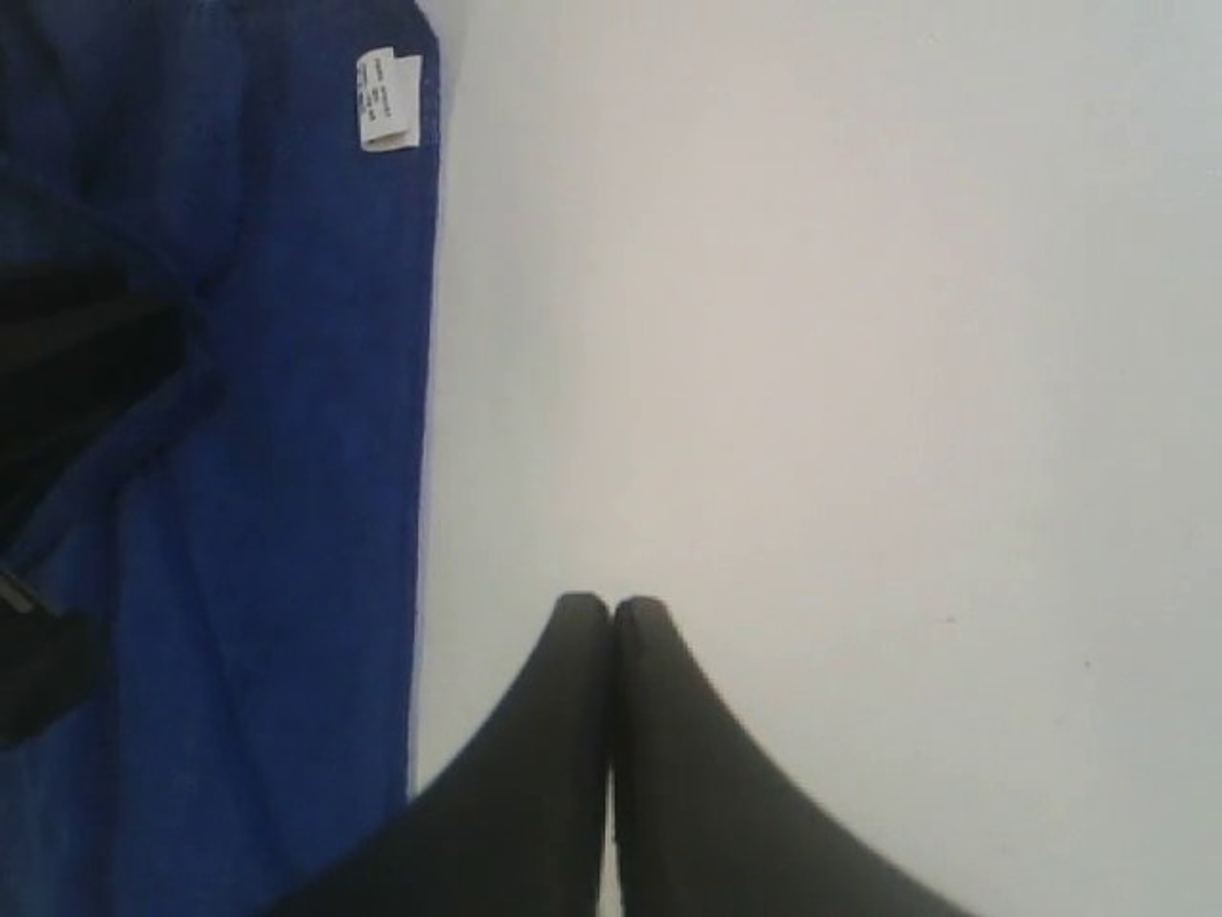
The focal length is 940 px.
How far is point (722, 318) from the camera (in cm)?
23.4
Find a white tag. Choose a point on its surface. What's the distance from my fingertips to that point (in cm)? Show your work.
Where the fingertips would meet: at (604, 667), depth ≈ 12.0 cm
White tag: at (388, 81), depth ≈ 27.2 cm
Ahead = object depth − fingertip depth = 27.2 − 12.0 = 15.2 cm
Right of the fingertips ≈ -6.3 cm
Down from the fingertips ≈ -12.9 cm
Total distance = √(ahead² + right² + down²) = √(15.2² + (-6.3)² + (-12.9)²) = 20.9 cm
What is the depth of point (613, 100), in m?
0.252
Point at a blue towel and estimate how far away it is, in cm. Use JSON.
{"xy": [231, 530], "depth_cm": 26.5}
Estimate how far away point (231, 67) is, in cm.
28.6
